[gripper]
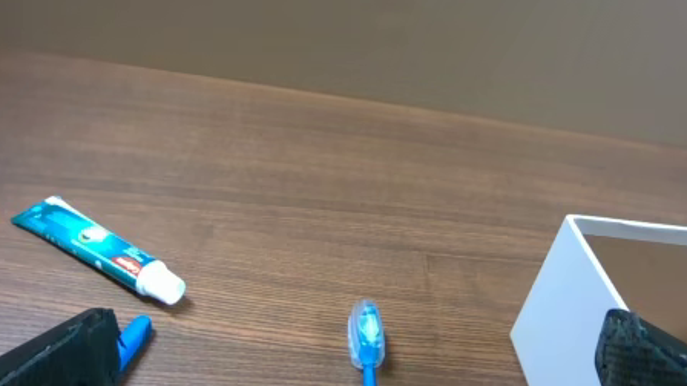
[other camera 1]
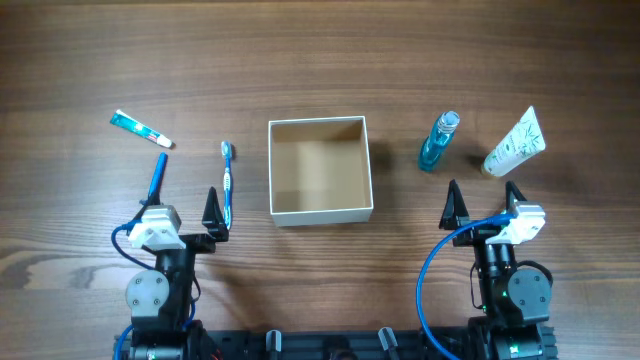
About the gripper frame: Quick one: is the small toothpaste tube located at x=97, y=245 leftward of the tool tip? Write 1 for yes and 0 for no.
1

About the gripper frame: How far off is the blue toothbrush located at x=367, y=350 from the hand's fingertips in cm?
Distance is 20.2 centimeters.

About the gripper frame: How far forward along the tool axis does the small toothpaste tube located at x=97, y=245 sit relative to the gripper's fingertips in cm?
18.8 centimeters forward.

